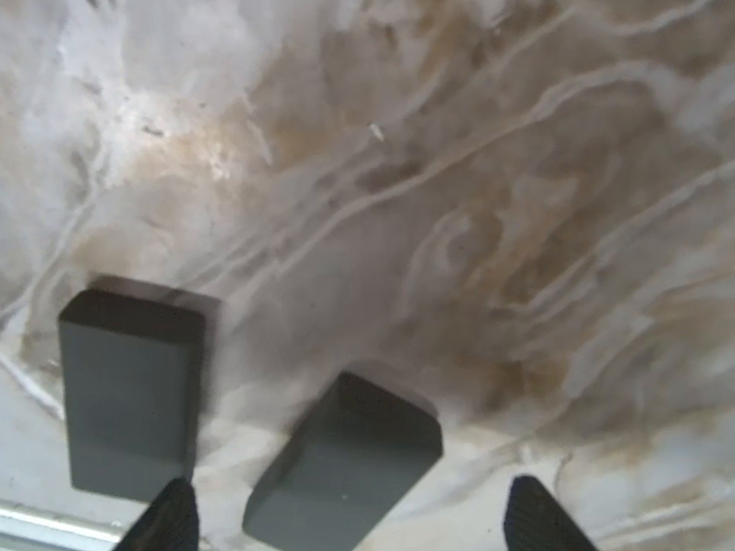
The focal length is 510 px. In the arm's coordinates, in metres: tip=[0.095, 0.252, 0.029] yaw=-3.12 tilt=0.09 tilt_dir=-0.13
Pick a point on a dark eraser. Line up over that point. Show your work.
Dark eraser: pixel (338, 472)
Where the gripper would land: (361, 468)
Gap right in the image ≈ -0.005 m
Gap up in the image ≈ -0.001 m
Image right, in the arm's axes = (cos(yaw), sin(yaw)) = (cos(-3.12), sin(-3.12)) = (-1.000, -0.022)
Image up, in the arm's axes = (-sin(yaw), cos(yaw)) = (0.022, -1.000)
Move = gap right · image right + gap up · image up = -0.005 · (-1.000, -0.022) + (-0.001) · (0.022, -1.000) = (0.005, 0.001) m
Target = tip + move = (0.095, 0.252) + (0.005, 0.001) = (0.100, 0.253) m
Length of the move = √(0.005² + 0.001²) = 0.005 m
Lined up already (within 0.02 m)? 0.005 < 0.02, so yes
